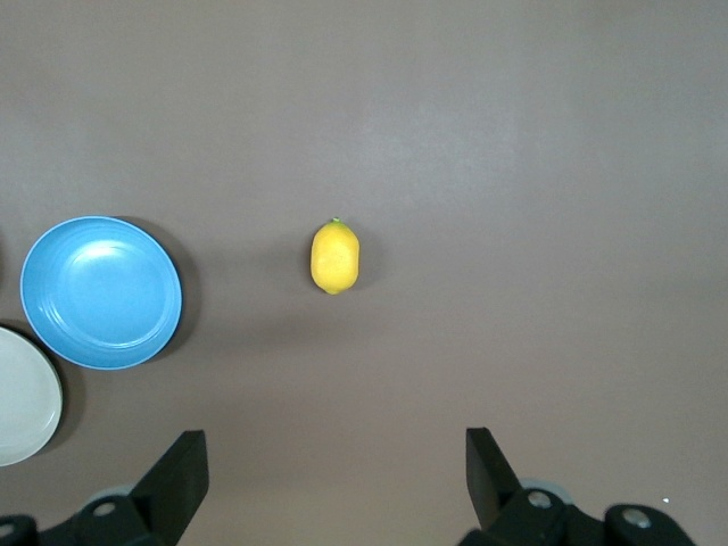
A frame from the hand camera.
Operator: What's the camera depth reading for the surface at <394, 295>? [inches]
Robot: about 23.1 inches
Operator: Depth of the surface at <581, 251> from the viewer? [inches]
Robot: about 23.0 inches
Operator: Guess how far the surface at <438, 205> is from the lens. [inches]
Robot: about 22.4 inches
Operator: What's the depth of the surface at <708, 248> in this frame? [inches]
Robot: about 23.1 inches
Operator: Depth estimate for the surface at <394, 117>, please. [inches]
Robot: about 21.6 inches
